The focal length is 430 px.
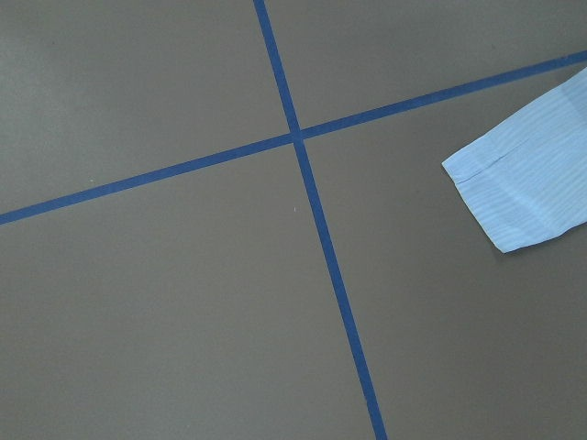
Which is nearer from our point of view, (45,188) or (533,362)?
(533,362)

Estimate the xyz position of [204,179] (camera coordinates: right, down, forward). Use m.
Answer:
(-0.086, -0.042, 0.409)

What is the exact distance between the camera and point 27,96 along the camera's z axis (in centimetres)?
42.2

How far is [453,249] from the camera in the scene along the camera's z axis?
1.303 feet

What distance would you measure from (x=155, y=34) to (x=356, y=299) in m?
0.325

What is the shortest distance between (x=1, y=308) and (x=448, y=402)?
0.429 m

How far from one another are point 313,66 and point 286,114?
0.054m

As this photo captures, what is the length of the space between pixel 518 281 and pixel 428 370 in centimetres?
11.7

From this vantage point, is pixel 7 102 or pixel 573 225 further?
pixel 7 102

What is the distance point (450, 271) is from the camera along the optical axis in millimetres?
396

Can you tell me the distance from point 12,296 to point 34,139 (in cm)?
15.3

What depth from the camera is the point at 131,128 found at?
1.363ft

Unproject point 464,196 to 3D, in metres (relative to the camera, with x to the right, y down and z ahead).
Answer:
(0.159, -0.024, 0.398)

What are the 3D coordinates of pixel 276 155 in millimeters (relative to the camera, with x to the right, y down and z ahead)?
(-17, -64, 409)

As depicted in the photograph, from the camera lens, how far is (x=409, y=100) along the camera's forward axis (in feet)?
1.341

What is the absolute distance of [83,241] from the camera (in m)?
0.408

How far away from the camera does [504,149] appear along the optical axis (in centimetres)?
40.0

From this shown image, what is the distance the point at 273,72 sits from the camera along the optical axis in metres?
0.415

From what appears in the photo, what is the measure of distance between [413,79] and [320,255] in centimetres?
19.1

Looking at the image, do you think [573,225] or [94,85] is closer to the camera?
[573,225]

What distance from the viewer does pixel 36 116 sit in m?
0.420
